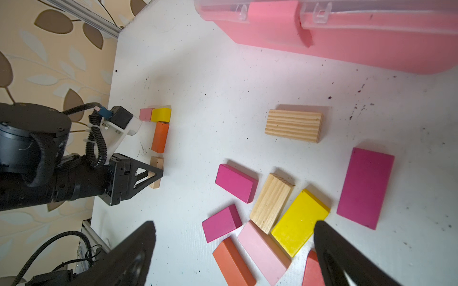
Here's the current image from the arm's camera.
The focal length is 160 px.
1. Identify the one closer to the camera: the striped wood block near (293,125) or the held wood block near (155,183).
the striped wood block
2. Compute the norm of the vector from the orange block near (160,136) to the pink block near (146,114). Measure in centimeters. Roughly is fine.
It comes to 9 cm.
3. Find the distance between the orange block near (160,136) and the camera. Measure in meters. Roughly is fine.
0.34 m.
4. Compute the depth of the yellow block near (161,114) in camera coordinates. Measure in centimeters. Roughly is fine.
Estimated at 35 cm.
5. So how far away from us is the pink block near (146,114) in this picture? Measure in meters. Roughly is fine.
0.39 m or so.
